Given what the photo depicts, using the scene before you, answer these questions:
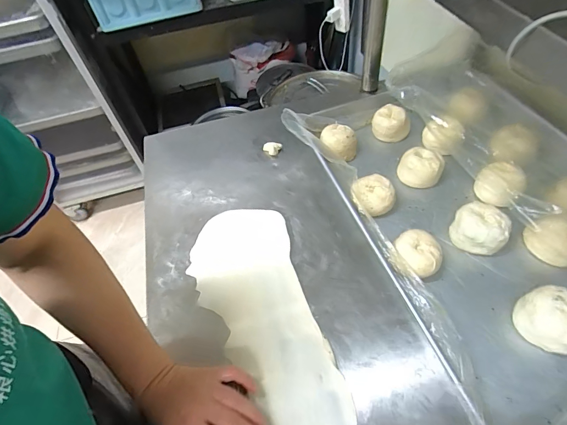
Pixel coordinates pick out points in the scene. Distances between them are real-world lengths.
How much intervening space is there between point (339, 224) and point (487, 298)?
0.232 meters

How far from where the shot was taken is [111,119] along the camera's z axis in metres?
1.446

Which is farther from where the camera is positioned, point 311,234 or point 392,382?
point 311,234

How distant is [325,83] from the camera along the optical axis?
1.492 m

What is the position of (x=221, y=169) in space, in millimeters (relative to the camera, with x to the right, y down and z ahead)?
(-126, -88, 701)

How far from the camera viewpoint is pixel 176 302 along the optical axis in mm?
514

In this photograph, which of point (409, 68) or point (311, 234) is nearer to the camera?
point (311, 234)

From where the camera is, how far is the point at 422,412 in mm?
409

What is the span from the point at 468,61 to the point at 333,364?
0.624 metres

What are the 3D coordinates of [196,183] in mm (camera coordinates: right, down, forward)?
(-171, -57, 680)

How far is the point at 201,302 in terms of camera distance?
508 millimetres

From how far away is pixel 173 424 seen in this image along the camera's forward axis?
0.368m

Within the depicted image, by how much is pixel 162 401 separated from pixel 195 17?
134.2 cm

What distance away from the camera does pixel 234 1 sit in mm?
1325

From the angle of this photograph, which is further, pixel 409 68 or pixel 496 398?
pixel 409 68

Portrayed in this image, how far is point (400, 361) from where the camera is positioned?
1.427 feet

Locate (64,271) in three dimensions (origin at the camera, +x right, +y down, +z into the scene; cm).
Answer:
(-21.5, 5.8, 33.6)

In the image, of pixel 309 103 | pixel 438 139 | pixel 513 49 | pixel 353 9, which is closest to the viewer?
pixel 513 49

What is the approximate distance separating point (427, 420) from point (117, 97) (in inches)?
60.81

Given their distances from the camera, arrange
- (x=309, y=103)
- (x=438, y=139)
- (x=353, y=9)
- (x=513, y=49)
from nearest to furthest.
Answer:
(x=513, y=49)
(x=438, y=139)
(x=309, y=103)
(x=353, y=9)

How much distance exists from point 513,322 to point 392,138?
36.6 centimetres

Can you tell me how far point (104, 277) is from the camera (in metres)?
0.376

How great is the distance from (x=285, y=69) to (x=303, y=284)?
58.60 inches
